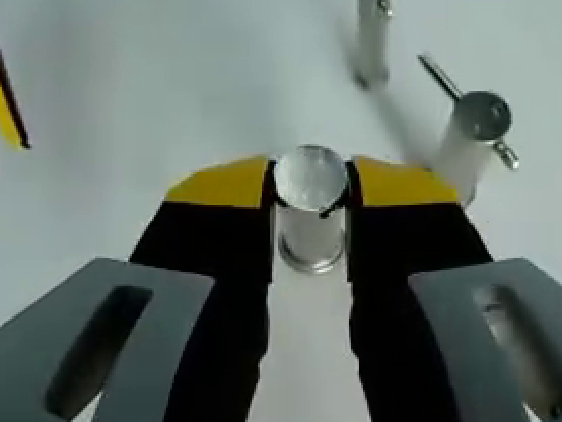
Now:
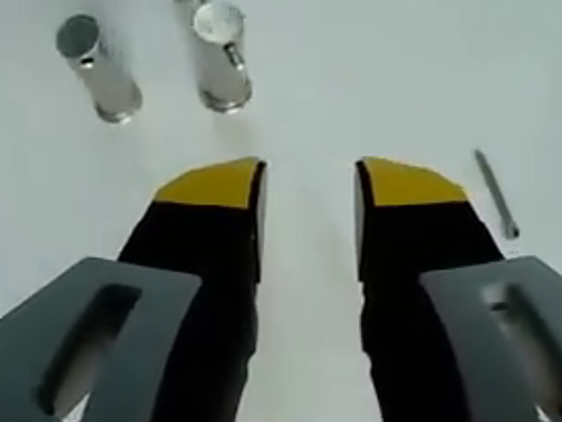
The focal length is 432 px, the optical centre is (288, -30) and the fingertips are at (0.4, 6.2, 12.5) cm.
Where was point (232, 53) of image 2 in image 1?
[501, 151]
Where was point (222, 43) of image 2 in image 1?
[490, 142]
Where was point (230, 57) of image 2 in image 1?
[500, 156]
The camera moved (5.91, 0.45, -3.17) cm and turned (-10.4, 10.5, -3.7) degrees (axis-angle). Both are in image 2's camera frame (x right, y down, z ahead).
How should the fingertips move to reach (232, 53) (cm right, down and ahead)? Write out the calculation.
In image 1: (501, 151)
Lens distortion: too large to triangulate
Depth ~ 15.6 cm
Right of the camera = (x - centre x) * depth / focal length = (232 - 288) * 15.6 / 432 = -2.0 cm
Down from the camera = (y - centre y) * depth / focal length = (53 - (-30)) * 15.6 / 432 = 3.0 cm
Offset = (right, down, depth) - fingertips = (-2.0, 3.0, 15.6) - (0.4, 6.2, 12.5) = (-2.4, -3.2, 3.1) cm
Between the fingers? no
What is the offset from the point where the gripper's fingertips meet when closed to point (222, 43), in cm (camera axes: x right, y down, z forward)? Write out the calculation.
In image 1: (490, 142)
Lens distortion: too large to triangulate
Depth ~ 15.4 cm
Right of the camera = (x - centre x) * depth / focal length = (222 - 288) * 15.4 / 432 = -2.4 cm
Down from the camera = (y - centre y) * depth / focal length = (43 - (-30)) * 15.4 / 432 = 2.6 cm
Offset = (right, down, depth) - fingertips = (-2.4, 2.6, 15.4) - (0.4, 6.2, 12.5) = (-2.8, -3.6, 2.9) cm
Between the fingers? no
